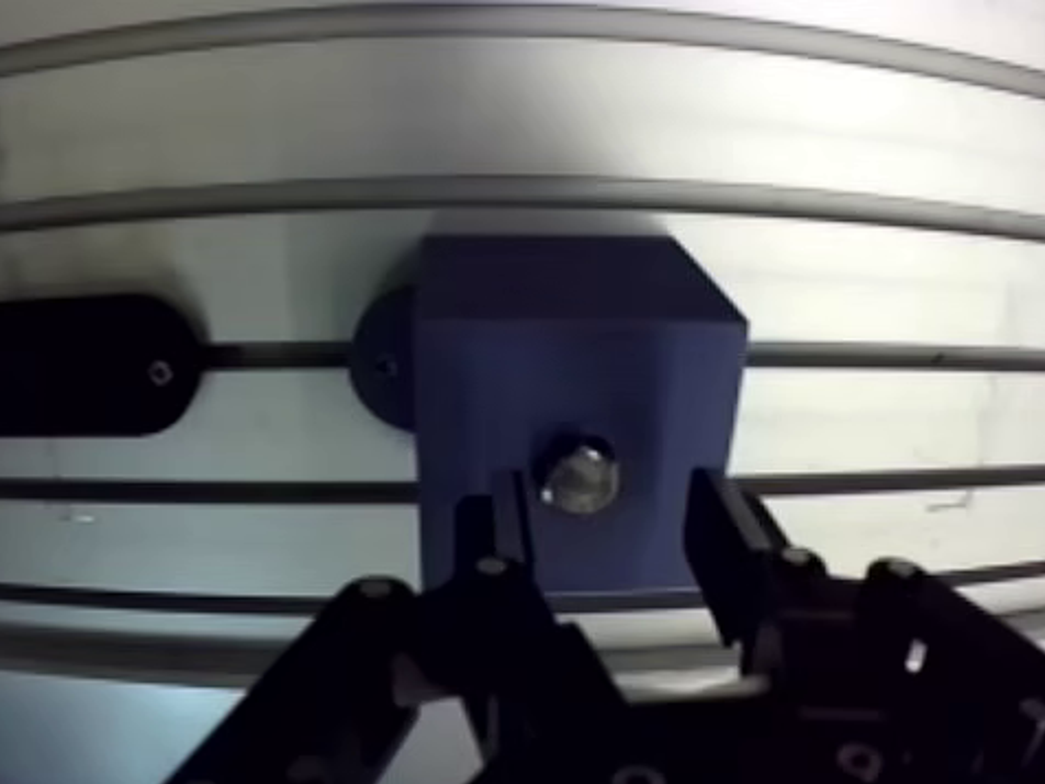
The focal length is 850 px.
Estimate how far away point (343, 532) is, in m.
0.287
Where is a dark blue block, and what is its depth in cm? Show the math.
Pixel: (580, 334)
Edges: (416, 415), (734, 415)
Span in pixels = 734 - 416 = 318 px
Physical span ~ 6.9 cm
Depth = focal length * physical span / span in pixels = 850 * 6.9 / 318 = 18.4 cm
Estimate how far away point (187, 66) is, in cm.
21.4
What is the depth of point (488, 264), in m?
0.211
